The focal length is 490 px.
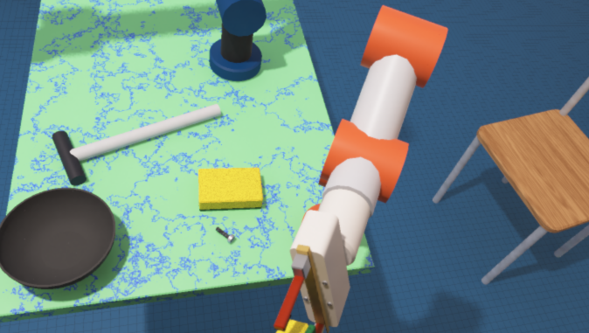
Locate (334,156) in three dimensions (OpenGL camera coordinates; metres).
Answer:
(0.044, 0.012, -0.538)

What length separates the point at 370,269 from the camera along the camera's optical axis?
34.33 inches

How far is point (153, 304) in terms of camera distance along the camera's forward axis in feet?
5.455

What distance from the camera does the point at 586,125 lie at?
2518mm

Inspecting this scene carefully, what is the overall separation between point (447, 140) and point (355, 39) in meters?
0.767

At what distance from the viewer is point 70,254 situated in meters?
0.791

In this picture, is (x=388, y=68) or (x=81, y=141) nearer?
(x=388, y=68)

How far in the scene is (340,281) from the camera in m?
0.472

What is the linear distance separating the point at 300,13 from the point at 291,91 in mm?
1761

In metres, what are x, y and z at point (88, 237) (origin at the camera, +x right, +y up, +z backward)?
(-0.335, -0.115, -0.812)

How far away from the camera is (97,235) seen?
0.810 meters

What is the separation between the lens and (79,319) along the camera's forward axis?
160.2cm

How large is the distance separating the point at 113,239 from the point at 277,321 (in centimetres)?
46.3

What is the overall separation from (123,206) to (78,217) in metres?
0.073

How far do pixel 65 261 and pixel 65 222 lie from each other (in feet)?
0.228

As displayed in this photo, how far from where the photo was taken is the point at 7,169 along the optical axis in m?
1.879

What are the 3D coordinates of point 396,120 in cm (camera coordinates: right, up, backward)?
(11.6, 5.3, -55.3)

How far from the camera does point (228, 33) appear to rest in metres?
1.001

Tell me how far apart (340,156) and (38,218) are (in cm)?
53.9
